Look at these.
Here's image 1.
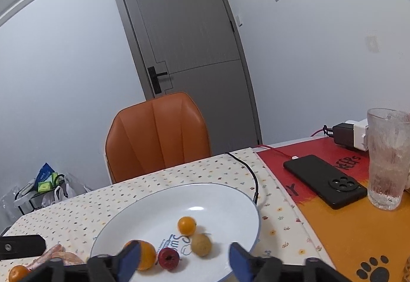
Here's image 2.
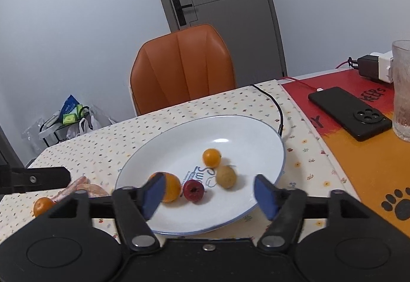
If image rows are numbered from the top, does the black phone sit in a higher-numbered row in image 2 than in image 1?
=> no
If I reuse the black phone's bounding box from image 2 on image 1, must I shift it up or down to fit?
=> down
